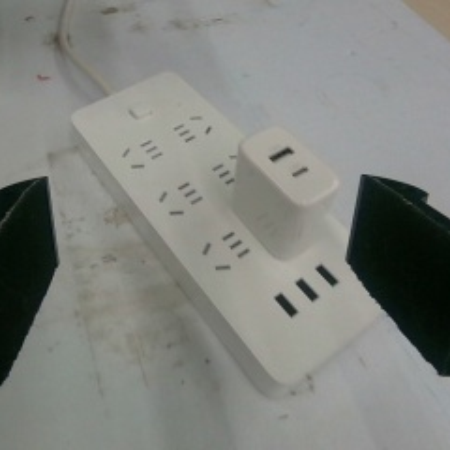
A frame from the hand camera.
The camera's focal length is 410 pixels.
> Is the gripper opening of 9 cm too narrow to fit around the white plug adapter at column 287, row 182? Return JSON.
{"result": false}
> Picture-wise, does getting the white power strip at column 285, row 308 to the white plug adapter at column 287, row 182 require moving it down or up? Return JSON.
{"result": "up"}
